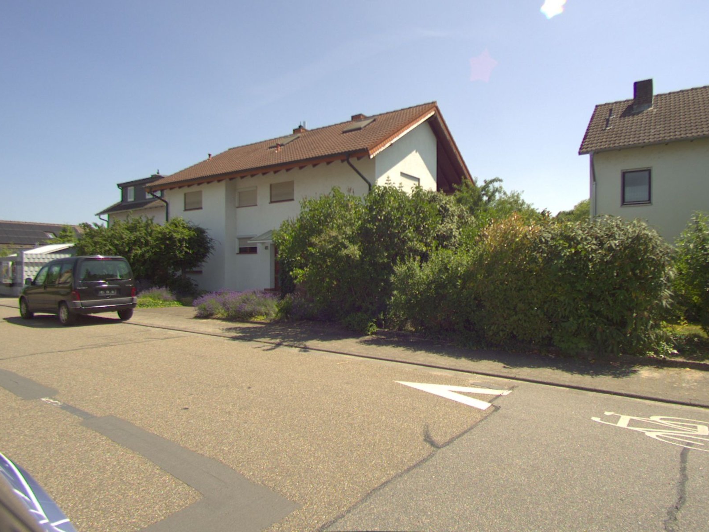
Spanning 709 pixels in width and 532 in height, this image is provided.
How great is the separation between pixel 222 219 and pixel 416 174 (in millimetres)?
9120

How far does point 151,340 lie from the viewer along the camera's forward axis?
10.0 meters

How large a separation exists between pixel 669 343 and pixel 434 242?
6124 mm

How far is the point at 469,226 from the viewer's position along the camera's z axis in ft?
43.1

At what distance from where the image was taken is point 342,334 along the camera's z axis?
32.6 ft

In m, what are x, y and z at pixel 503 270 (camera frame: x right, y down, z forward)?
(2.67, 0.08, 7.80)

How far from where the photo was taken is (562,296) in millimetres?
7144

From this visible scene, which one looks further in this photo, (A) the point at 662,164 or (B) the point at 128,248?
(B) the point at 128,248

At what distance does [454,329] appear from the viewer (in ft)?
28.4

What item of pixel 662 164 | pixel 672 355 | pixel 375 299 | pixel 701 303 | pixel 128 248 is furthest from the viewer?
pixel 128 248

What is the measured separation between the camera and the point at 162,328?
1180 centimetres

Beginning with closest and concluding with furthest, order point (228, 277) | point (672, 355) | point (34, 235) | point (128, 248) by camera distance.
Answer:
point (672, 355), point (128, 248), point (228, 277), point (34, 235)

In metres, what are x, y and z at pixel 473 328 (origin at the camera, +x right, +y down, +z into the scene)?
(2.28, 1.17, 8.38)

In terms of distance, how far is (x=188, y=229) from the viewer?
876 inches

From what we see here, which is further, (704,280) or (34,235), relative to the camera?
(34,235)

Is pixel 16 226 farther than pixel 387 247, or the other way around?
pixel 16 226

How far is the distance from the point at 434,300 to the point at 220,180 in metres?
14.0

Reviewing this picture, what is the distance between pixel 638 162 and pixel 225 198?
17.0 meters

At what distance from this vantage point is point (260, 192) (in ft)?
65.9

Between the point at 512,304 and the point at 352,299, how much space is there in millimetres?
5483

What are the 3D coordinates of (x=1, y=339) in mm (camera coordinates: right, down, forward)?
(-7775, 1574, 10130)

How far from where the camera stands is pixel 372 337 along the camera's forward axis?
9.54 meters

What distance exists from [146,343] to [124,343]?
0.43 m
